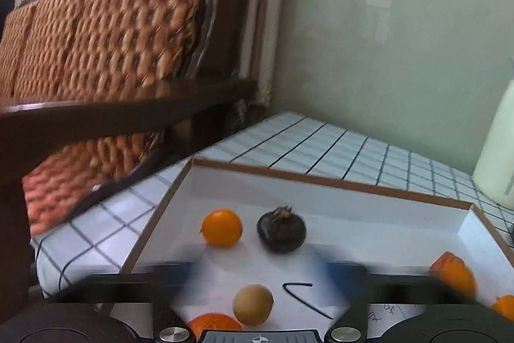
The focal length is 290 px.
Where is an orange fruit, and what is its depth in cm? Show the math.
Pixel: (221, 227)
Edge pixels: (200, 228), (242, 228)
Size in the image = 242 - 200 = 42 px
True size ≈ 3.5 cm
Depth = focal length · true size / size in the image = 290 · 3.5 / 42 = 24.2 cm
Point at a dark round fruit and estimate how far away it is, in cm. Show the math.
Pixel: (281, 230)
Edge pixels: (261, 242), (303, 220)
Size in the image = √((303 - 261)² + (242 - 220)²) = 47 px
True size ≈ 4.0 cm
Depth = focal length · true size / size in the image = 290 · 4.0 / 47 = 24.7 cm
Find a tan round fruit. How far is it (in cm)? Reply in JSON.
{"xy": [253, 305], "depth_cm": 16.7}
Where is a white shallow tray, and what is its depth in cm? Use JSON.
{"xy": [339, 199], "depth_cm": 29.3}
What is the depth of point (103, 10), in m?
0.592
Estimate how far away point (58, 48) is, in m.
0.702
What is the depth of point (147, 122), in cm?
37.5
